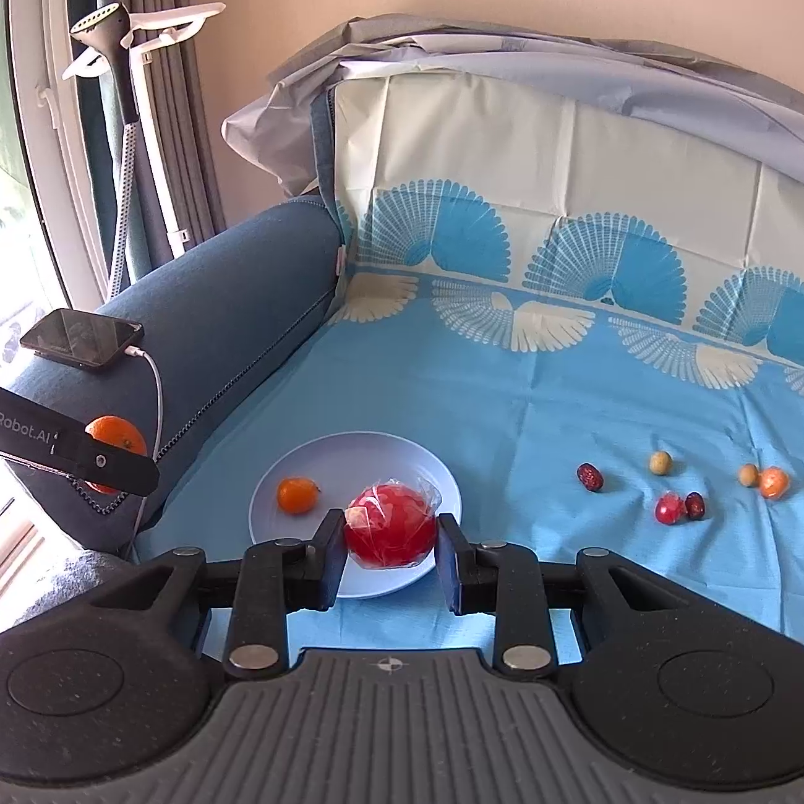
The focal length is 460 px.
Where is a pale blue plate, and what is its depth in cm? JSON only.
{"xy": [342, 464], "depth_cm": 46.1}
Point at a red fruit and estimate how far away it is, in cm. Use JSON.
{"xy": [589, 475], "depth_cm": 42.7}
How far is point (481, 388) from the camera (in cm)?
56.3
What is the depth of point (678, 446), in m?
0.457
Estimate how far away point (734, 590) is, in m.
0.314
